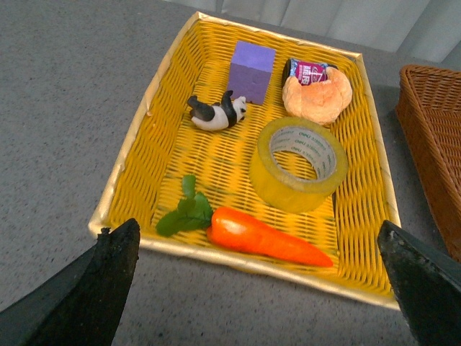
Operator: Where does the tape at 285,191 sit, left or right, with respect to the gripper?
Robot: Right.
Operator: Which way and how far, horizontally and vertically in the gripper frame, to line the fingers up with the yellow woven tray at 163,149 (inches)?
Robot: Left by 3.4 inches, down by 2.9 inches.
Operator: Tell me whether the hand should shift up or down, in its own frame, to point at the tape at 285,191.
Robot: Down.
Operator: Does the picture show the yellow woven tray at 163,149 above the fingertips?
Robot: Yes.
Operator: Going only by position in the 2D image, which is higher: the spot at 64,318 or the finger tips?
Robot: The finger tips.
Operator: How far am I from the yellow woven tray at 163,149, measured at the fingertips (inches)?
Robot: 10.1 inches.
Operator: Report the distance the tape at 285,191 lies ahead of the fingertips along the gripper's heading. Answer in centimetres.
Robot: 17.8 centimetres.
